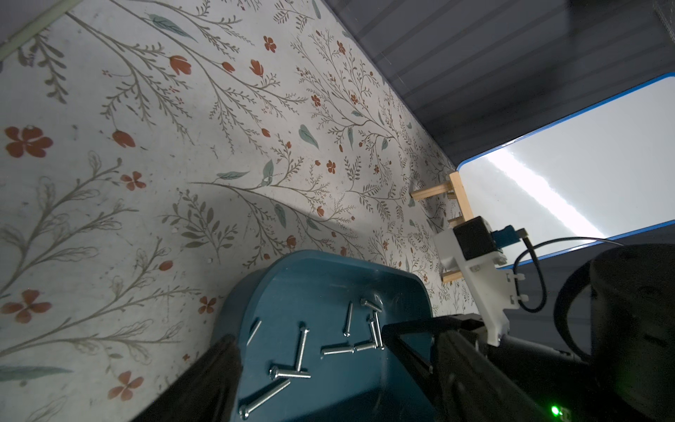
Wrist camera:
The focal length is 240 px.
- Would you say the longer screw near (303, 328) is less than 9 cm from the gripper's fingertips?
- no
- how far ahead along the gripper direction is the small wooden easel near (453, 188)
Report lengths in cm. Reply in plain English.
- 30.8 cm along the approach axis.
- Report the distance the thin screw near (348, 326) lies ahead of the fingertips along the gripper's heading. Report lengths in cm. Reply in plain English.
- 11.5 cm or so.
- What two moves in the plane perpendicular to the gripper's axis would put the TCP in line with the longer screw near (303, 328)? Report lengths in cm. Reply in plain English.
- It's 3.0 cm to the left and 9.8 cm down in the gripper's frame.
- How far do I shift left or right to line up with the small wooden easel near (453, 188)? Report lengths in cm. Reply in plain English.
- From here, 19.7 cm to the right.
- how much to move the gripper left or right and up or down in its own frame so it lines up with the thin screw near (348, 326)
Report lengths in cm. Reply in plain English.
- To center the thin screw near (348, 326) on the tool axis, the gripper moves 1.3 cm to the right and 13.3 cm down.
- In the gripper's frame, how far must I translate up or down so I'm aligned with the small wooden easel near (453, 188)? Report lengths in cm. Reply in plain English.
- Move 5.9 cm down.
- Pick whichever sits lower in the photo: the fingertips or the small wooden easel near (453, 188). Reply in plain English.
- The fingertips are lower in the photo.
